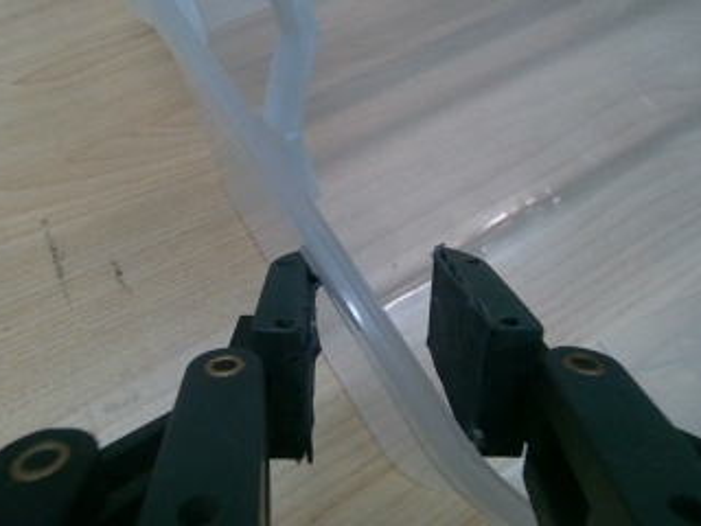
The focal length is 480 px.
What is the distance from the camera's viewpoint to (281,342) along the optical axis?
75mm

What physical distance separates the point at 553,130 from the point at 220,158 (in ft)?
0.51

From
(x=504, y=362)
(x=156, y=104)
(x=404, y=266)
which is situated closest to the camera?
(x=504, y=362)

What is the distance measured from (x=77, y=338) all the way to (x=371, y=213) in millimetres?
126

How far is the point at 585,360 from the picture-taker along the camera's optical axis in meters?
0.07

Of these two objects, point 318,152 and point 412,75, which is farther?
point 412,75

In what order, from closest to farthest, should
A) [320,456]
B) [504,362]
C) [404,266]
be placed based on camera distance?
[504,362], [320,456], [404,266]

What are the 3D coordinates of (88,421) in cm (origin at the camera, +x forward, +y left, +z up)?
(16.2, 9.3, -5.6)

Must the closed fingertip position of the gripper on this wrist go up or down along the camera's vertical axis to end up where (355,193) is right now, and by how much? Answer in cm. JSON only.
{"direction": "up", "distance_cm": 3.8}

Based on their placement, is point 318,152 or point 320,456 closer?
point 320,456

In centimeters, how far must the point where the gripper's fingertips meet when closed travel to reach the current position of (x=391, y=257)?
8.4

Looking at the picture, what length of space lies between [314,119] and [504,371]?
6.80 inches

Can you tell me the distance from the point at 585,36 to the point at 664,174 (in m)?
0.09

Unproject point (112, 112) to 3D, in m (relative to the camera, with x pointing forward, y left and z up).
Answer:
(0.216, 0.111, 0.070)

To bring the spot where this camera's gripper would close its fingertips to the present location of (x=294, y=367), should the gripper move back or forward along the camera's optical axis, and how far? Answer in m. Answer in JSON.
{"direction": "back", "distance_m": 0.038}

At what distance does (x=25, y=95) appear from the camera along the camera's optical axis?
216 millimetres

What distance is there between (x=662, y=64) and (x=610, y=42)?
0.03m

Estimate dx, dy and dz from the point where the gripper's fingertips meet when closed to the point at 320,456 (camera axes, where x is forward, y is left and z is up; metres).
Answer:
(0.051, 0.014, -0.060)

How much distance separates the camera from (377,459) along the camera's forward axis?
16.6 cm

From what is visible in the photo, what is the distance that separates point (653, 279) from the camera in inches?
7.97

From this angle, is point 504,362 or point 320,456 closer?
point 504,362

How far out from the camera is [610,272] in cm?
20.2

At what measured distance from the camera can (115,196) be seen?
0.652ft

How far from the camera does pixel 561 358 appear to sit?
2.91 inches

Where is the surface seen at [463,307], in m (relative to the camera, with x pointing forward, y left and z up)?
(0.087, -0.020, -0.008)

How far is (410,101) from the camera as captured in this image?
0.757 feet

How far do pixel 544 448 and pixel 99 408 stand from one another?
0.499ft
